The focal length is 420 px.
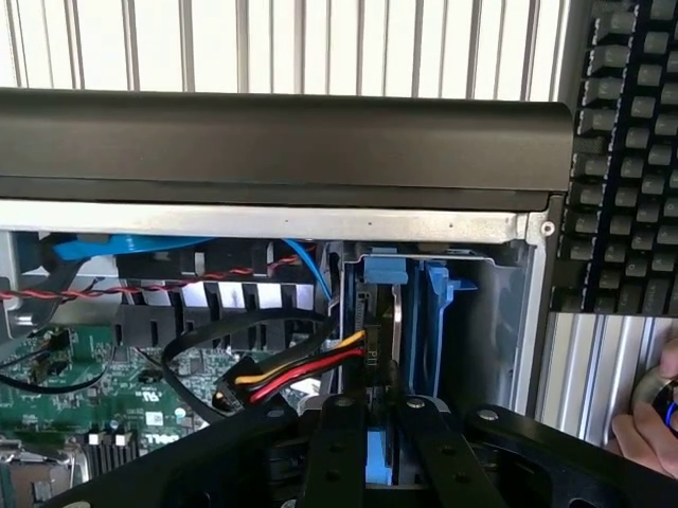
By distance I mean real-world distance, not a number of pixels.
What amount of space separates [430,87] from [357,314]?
0.208 meters

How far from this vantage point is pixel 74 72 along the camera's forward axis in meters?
0.299

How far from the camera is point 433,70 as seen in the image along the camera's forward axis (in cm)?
30.1

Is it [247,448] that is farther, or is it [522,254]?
[522,254]

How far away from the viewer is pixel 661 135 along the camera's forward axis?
10.68 inches

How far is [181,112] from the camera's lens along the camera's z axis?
0.451ft

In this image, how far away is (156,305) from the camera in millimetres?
230

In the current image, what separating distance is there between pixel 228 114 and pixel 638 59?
0.885 feet

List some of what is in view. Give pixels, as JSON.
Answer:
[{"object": "disk", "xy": [384, 350]}]

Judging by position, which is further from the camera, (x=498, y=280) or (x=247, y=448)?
(x=498, y=280)

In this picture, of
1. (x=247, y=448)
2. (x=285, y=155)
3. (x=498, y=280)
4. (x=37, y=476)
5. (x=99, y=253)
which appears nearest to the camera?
(x=247, y=448)

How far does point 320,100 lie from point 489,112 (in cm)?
5.7

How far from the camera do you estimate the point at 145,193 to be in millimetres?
142

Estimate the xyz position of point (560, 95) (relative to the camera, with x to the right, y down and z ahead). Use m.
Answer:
(0.159, -0.117, 0.295)

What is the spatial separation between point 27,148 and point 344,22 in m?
0.233

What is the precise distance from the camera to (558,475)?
3.27 inches

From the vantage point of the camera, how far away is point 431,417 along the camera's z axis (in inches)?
3.85

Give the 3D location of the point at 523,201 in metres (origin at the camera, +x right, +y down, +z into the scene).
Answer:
(0.063, -0.019, 0.142)
